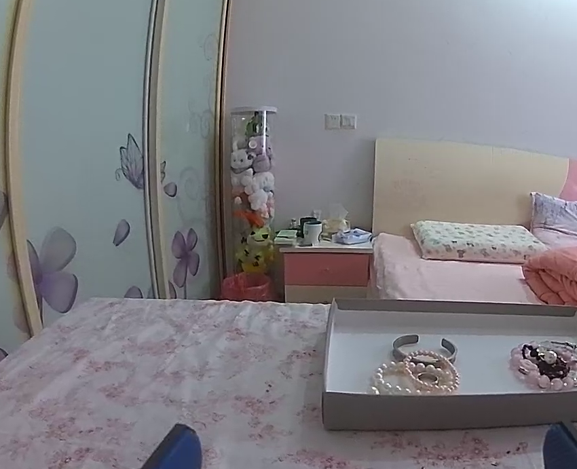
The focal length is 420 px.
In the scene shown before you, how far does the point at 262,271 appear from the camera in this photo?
89.67 inches

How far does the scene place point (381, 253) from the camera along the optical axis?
1.979 m

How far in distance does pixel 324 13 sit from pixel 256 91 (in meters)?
0.607

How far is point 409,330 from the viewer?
457 millimetres

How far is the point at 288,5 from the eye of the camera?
2222mm

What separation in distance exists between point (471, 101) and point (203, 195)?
1.578m

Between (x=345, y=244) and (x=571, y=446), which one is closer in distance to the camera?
(x=571, y=446)

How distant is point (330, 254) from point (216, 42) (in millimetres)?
1374

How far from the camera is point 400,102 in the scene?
7.360 ft

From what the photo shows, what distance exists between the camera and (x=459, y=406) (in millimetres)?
271

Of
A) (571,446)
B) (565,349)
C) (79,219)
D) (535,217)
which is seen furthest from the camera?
(535,217)

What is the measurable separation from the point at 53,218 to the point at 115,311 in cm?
63.7

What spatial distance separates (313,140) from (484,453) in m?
2.215

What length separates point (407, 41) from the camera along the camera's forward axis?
2171 mm

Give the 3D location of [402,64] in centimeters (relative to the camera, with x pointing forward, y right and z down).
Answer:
(219.9, 60.0, -99.6)

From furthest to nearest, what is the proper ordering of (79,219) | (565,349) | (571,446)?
(79,219) > (565,349) > (571,446)

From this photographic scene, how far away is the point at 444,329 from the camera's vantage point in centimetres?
45.5

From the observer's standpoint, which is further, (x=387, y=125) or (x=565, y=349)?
(x=387, y=125)

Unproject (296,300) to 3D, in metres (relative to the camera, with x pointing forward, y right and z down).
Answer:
(2.154, 0.043, 0.340)

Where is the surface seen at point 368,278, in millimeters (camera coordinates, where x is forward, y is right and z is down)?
(2075, 402, 221)

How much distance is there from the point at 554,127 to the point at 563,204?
50.8cm

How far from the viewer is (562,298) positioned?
1231 millimetres
